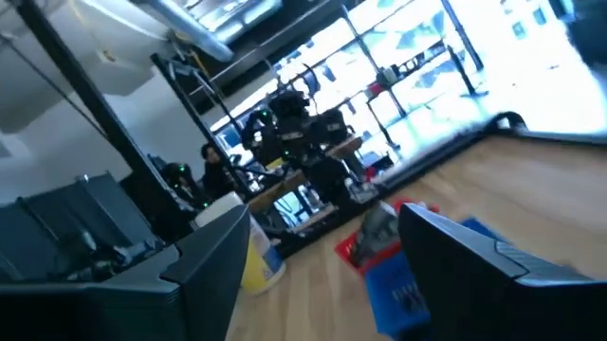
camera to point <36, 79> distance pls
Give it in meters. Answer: 2.981
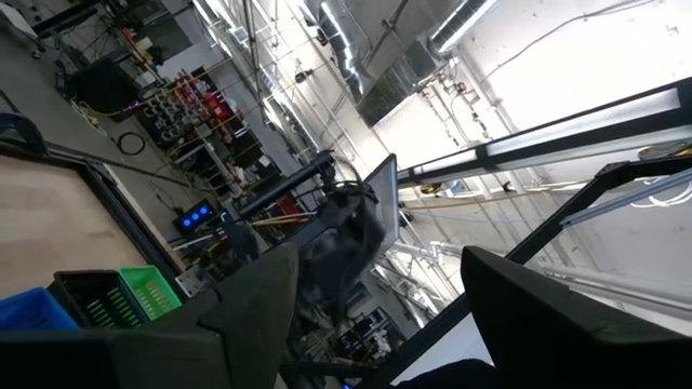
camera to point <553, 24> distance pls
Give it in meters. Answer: 2.143
